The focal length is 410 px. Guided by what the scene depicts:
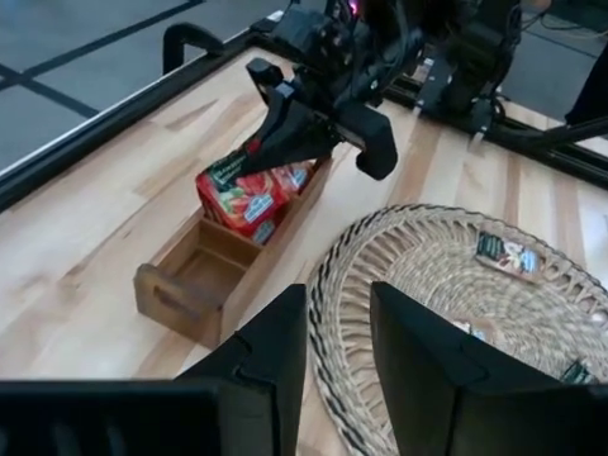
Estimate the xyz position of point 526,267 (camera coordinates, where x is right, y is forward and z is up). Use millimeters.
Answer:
(249, 456, -45)

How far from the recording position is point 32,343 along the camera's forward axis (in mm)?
298

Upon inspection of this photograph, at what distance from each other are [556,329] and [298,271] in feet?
0.882

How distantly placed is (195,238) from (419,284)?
8.88 inches

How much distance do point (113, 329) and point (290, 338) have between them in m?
0.292

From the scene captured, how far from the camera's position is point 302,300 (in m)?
0.093

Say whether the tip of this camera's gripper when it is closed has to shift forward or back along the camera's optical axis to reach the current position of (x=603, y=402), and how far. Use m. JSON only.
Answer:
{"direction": "back", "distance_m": 0.075}

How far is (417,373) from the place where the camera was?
72mm

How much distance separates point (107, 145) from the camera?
463 millimetres

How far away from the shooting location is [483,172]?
0.590 meters

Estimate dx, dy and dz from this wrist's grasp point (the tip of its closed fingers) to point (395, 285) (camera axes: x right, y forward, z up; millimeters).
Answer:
(81, 299, -37)

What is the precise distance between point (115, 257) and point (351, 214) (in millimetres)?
250

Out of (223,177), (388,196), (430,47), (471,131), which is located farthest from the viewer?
(471,131)

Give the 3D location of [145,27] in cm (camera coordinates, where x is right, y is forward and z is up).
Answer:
(-91.8, 236.9, 116.0)

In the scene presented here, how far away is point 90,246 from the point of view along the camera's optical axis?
0.367 m

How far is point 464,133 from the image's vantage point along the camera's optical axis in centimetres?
65.7

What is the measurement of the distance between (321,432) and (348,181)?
0.301m

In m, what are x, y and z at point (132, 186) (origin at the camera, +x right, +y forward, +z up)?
(-0.179, 0.428, 0.043)

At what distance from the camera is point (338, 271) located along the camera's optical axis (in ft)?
1.326

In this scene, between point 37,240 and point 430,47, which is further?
point 430,47

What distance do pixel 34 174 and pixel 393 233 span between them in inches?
14.49

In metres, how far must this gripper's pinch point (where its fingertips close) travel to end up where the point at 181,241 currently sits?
0.248

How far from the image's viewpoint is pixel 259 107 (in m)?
0.585

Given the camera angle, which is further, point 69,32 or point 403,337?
point 69,32

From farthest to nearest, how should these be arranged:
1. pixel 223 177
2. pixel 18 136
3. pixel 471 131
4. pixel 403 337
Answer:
pixel 18 136 > pixel 471 131 > pixel 223 177 > pixel 403 337

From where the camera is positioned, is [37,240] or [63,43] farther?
[63,43]

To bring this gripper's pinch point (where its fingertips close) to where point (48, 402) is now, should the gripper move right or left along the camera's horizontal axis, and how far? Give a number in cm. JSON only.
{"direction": "left", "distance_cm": 3.2}
